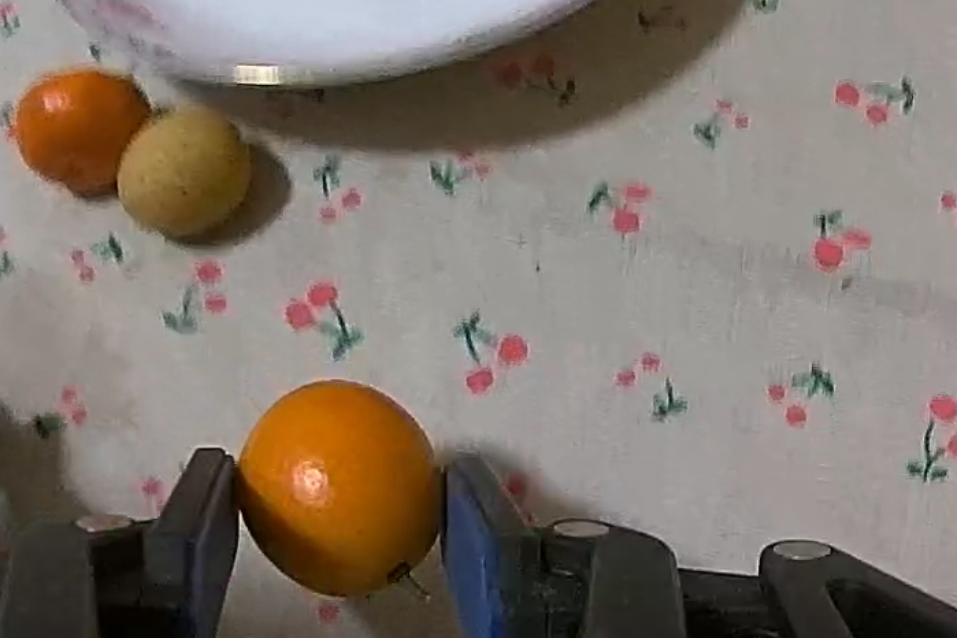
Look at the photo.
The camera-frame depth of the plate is 26.0 cm.
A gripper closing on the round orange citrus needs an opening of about 2.9 cm.
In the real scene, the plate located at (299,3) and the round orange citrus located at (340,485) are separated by 15.6 cm, point to point.
